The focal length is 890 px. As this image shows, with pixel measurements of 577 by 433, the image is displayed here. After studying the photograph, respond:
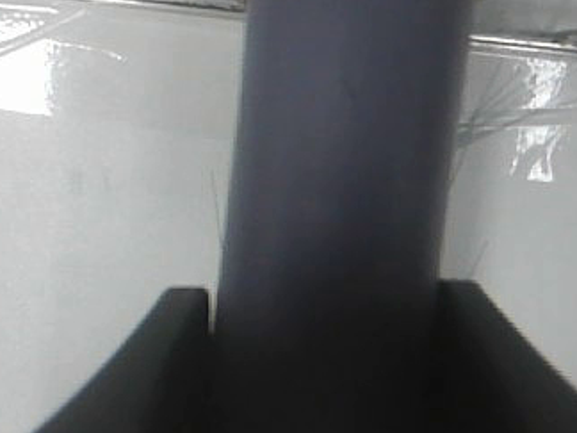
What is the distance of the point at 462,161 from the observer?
22.1cm

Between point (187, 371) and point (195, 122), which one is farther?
point (195, 122)

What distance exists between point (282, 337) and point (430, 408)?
2.3cm

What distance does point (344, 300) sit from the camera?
106mm

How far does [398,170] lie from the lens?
0.347ft

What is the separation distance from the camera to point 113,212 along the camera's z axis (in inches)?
8.70

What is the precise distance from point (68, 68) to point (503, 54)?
0.106 meters

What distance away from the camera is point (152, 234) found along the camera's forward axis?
22.2 centimetres

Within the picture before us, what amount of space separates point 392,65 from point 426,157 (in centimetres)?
1.2

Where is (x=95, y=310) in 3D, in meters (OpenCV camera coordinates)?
(-0.048, 0.023, 0.226)

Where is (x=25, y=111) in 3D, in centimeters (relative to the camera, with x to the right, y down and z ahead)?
(-6.3, -2.5, 21.5)

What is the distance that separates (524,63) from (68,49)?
0.111 meters

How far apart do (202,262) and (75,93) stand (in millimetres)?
52

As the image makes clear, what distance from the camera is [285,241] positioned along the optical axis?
0.106 meters

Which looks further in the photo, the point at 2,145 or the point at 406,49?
the point at 2,145

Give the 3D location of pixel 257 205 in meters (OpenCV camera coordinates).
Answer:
(-0.004, -0.001, 0.108)

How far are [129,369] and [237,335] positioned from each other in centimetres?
1.8

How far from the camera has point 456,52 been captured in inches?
4.26

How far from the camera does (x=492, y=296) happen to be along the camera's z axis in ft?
0.751

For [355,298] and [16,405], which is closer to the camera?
[355,298]

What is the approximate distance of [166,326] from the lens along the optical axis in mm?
104
